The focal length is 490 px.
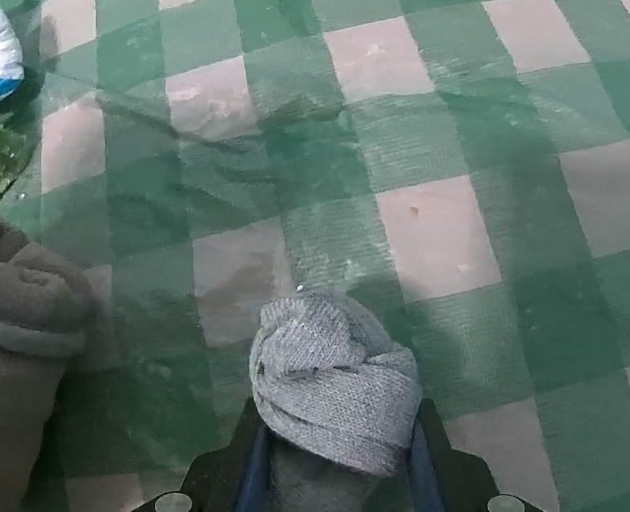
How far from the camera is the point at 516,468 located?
0.391 ft

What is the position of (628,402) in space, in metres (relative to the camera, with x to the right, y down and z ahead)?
(0.091, 0.041, 0.118)

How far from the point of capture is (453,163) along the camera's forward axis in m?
0.146

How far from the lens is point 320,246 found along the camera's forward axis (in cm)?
14.6

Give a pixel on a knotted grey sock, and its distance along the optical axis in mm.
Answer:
(332, 390), 96 mm

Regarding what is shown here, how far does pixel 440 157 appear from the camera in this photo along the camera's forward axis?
0.147 meters

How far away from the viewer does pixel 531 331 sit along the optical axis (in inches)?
5.10

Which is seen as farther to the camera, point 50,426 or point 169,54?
point 169,54

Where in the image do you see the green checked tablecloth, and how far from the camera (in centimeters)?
(520, 134), 14.5 centimeters

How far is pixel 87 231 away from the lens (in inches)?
6.30

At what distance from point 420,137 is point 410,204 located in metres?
0.023

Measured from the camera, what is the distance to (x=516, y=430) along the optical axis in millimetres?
122

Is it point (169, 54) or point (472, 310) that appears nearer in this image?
point (472, 310)

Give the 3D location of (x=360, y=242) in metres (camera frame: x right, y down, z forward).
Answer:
(0.013, -0.004, 0.145)

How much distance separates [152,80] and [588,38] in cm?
16.1

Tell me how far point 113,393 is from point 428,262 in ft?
0.347

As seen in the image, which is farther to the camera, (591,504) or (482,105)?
(482,105)

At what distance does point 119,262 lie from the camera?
0.155 metres

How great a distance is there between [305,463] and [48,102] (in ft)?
0.560
